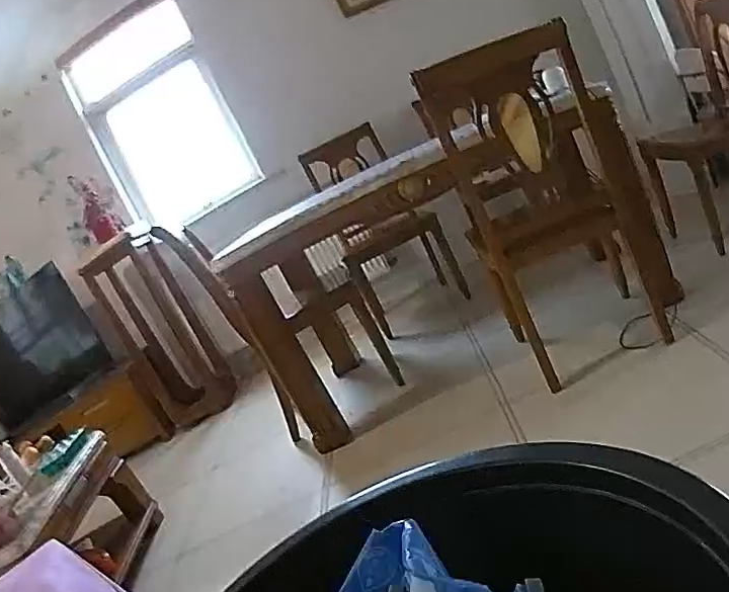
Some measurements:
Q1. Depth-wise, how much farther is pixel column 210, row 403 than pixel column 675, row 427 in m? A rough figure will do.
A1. 1.9 m.

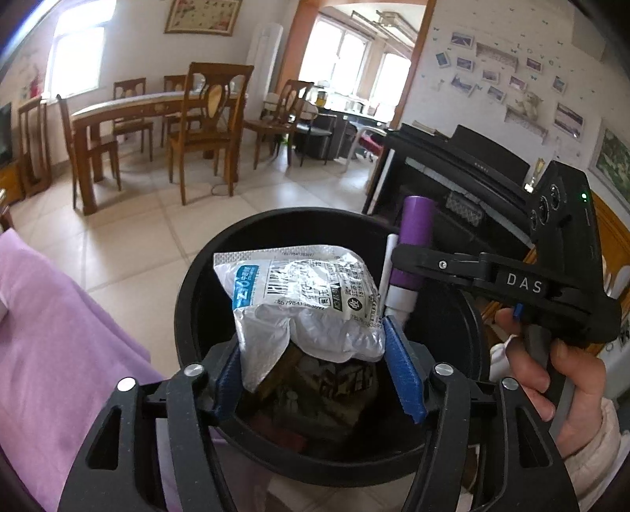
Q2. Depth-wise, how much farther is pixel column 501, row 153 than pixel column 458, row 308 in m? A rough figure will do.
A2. 0.9 m.

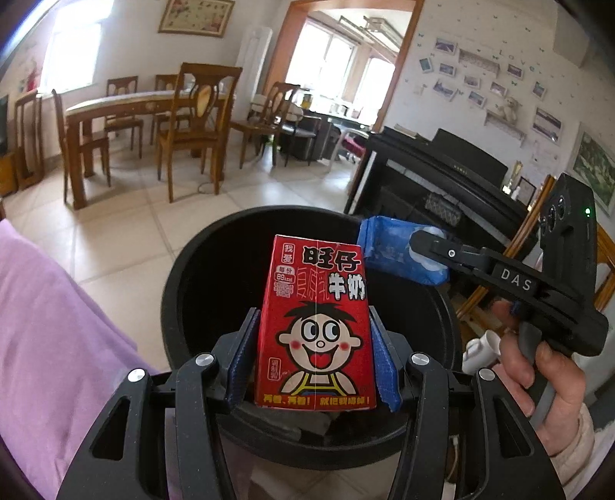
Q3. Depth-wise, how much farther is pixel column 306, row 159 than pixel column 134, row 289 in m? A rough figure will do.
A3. 1.8 m.

